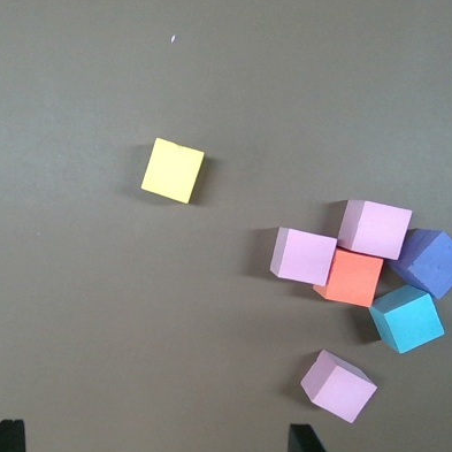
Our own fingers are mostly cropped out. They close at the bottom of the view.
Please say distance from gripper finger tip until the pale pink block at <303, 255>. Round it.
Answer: approximately 42 centimeters
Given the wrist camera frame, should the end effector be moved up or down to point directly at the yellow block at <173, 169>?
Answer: up
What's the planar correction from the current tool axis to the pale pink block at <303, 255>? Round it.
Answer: 15 centimeters to the right / 6 centimeters up
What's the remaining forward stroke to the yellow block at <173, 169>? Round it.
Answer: approximately 38 centimeters
